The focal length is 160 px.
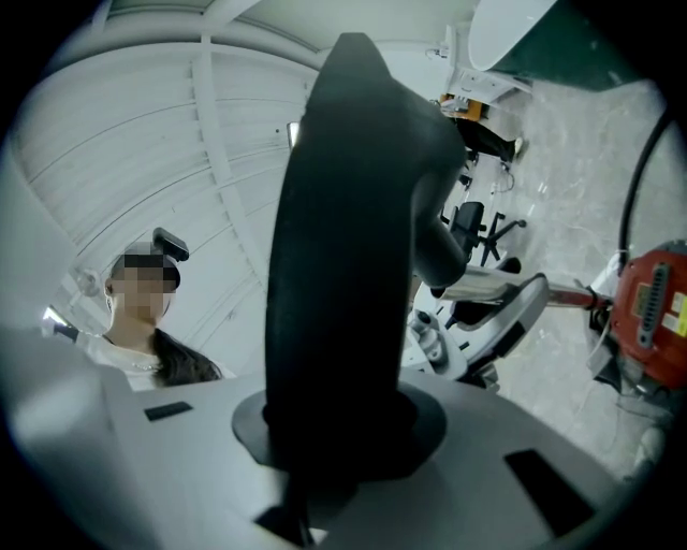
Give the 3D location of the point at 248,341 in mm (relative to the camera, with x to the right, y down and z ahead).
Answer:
(-1692, 1133, 2514)

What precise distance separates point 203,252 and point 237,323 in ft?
4.092

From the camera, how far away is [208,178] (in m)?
1.249

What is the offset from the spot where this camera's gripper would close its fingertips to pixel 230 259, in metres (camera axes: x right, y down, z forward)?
(-1.481, -0.283, 1.749)

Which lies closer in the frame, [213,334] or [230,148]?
[230,148]

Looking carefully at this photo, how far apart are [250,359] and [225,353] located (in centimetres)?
69.9

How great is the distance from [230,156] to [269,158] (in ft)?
2.096

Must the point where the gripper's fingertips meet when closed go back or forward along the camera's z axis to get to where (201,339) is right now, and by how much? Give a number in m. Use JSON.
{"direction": "forward", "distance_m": 1.525}

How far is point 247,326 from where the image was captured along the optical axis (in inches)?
95.69

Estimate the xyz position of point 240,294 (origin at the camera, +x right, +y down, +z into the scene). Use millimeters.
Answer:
(-1542, 267, 2176)

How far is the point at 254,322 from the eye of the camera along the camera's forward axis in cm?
259.9

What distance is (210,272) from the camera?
1.637 m

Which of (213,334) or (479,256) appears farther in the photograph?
(213,334)

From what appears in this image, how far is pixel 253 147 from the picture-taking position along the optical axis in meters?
1.553

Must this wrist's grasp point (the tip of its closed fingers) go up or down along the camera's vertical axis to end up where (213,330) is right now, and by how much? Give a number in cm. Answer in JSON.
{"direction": "down", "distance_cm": 67.8}

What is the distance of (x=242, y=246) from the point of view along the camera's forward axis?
6.461 feet

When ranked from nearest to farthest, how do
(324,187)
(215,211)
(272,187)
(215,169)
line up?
1. (324,187)
2. (215,169)
3. (215,211)
4. (272,187)

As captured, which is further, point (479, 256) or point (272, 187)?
point (272, 187)

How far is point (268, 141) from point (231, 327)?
2721mm

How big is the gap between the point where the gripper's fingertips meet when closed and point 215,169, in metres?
2.112

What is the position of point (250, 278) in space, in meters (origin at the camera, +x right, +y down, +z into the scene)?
(-1.437, 0.027, 2.287)

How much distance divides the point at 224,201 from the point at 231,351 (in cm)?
222.0

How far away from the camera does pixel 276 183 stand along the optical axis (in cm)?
213.3

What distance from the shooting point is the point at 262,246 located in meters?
2.308

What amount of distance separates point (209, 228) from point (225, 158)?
775 mm

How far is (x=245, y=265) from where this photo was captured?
83.80 inches

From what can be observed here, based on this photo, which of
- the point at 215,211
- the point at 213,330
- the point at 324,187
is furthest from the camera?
the point at 213,330
